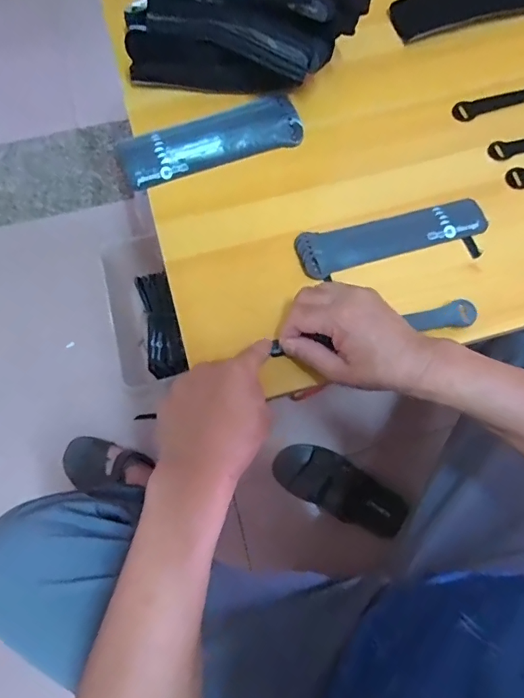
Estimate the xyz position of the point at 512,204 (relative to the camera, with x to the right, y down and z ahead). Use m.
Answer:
(0.273, -0.158, 0.508)

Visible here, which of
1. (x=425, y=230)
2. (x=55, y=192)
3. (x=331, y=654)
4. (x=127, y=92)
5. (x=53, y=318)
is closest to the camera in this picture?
(x=331, y=654)

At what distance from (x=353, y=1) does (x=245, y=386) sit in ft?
1.38

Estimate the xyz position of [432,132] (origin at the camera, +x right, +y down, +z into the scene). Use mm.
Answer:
(204, -258, 556)

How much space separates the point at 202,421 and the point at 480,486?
349 mm

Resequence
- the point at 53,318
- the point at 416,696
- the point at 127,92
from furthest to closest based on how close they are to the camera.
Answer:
the point at 53,318 → the point at 127,92 → the point at 416,696

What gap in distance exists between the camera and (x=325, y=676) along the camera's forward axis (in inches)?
16.88

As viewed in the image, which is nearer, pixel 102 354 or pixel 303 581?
pixel 303 581

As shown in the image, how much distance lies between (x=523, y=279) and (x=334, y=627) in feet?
1.30

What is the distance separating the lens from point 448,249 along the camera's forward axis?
485 millimetres

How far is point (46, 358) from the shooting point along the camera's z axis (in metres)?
0.97

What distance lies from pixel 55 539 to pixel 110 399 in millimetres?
580

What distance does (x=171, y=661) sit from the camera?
263mm

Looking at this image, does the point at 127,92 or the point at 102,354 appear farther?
the point at 102,354

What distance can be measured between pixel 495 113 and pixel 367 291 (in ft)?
1.06

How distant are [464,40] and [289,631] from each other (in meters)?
0.69

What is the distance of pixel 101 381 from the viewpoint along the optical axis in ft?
3.19

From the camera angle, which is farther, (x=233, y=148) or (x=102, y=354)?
(x=102, y=354)

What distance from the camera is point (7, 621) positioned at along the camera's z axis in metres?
0.38

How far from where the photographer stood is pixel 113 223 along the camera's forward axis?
992mm

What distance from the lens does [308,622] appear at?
0.45 metres

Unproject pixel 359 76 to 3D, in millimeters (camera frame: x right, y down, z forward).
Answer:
(119, -332, 568)

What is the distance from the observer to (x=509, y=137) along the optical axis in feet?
1.76
